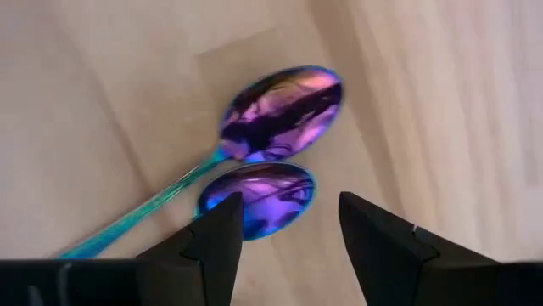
- When the gripper slides sideways to push the teal handle, which side of the gripper leads, left or right, from the camera's view?
= left
- Which side should I shove the teal handle from, right or left, so it slides out of the frame across the closer side edge?
= right
